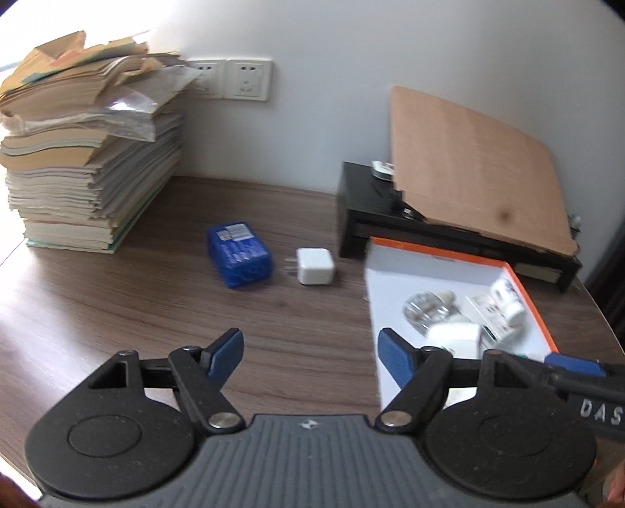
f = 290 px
[request] If you set the small white charger cube at <315, 265> next to the blue box at <241, 258> on a table, which would be smaller?
[reply] the small white charger cube
[request] From the blue box at <241, 258> to the small white charger cube at <315, 265>: what is the 3D move in camera-relative left/right, up/down and forward/back?
[reply] 8.3 centimetres to the right, then 0.8 centimetres down, then 1.9 centimetres forward
